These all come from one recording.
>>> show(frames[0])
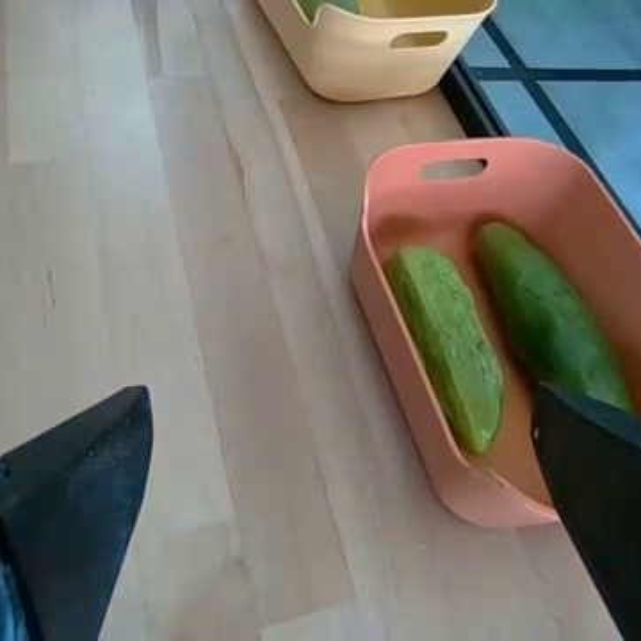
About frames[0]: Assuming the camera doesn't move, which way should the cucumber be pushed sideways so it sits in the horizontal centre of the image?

left

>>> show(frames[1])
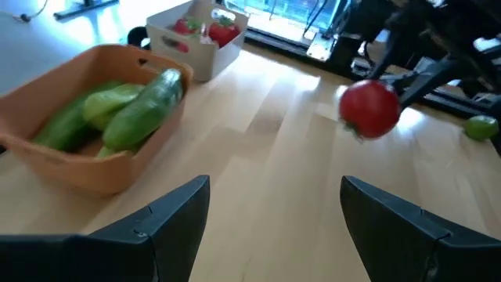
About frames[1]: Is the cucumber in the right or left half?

left

